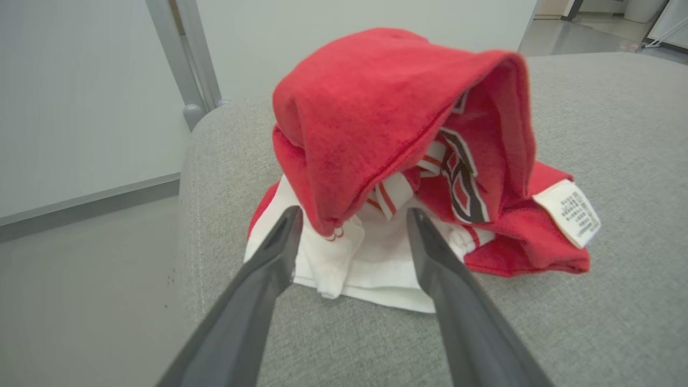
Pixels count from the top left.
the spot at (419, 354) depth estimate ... 4.7 inches.
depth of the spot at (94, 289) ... 19.7 inches.
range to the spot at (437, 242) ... 3.4 inches.
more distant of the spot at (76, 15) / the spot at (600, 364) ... The spot at (76, 15).
